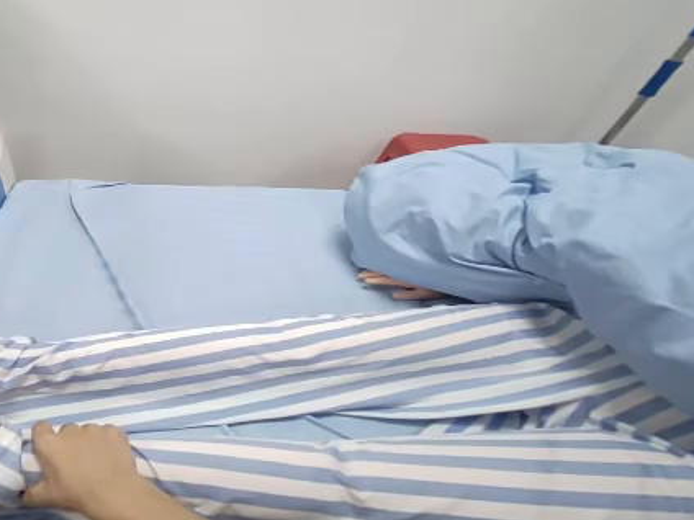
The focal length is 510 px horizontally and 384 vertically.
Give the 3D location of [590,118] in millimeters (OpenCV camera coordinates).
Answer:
(617, -515, 1689)

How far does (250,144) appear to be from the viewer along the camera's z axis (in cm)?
139.9

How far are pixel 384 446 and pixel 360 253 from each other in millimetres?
500

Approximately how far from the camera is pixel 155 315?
70.0 cm

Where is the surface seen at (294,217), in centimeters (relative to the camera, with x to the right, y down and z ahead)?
(-11.2, -11.5, 106.4)

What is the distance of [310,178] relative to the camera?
1572mm

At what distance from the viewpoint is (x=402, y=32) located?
137.6cm

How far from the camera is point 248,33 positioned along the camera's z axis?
120.9cm

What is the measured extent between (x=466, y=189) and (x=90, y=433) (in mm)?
635

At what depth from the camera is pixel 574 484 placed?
56.3 cm

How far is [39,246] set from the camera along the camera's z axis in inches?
29.76

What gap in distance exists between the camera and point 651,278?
62.9cm

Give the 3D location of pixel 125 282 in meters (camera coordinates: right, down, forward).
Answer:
(-0.344, 0.048, 0.745)

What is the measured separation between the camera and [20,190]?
2.969ft
